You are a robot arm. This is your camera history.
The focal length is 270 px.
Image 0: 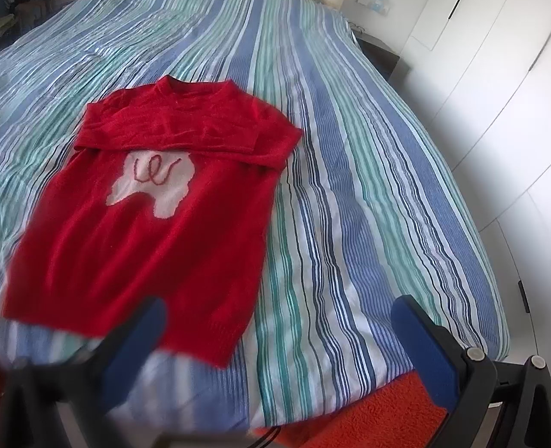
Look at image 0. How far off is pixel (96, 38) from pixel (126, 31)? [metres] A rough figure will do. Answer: about 0.12 m
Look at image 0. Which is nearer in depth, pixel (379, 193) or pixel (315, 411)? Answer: pixel (315, 411)
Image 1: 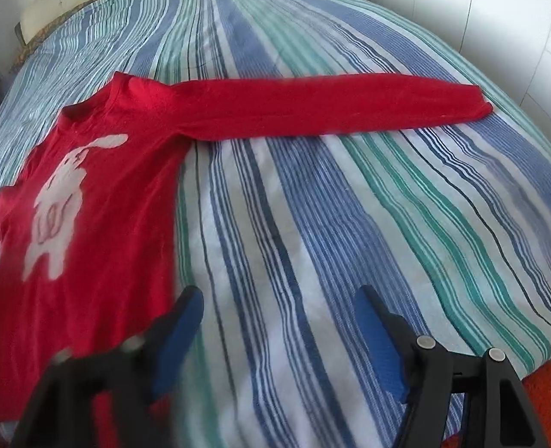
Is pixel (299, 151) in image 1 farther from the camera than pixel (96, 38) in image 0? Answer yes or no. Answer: no
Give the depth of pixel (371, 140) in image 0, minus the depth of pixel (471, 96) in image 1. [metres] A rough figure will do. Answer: 0.32 m
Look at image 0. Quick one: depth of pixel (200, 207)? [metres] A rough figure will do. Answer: about 0.32 m
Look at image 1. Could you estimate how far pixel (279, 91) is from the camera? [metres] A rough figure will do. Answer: about 0.26 m
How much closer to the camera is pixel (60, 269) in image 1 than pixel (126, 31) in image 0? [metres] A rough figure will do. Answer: 0.49 m
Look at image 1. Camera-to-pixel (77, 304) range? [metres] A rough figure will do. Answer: about 0.17 m
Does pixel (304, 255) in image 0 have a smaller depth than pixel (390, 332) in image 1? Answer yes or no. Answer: no
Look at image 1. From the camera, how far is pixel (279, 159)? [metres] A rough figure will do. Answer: about 0.22 m
